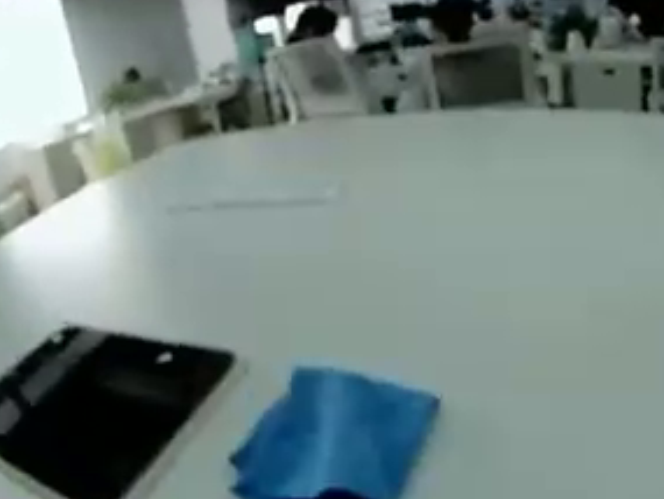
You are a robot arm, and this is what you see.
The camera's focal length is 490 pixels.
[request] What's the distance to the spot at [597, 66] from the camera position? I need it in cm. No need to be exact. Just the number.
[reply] 237
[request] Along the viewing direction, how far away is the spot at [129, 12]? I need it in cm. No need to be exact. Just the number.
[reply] 549
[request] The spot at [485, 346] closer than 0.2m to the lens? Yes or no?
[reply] no
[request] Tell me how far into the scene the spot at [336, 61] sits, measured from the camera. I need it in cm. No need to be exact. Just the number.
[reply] 216
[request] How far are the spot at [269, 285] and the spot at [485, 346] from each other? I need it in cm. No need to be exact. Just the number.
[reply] 21
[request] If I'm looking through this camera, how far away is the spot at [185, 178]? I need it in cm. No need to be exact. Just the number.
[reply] 95
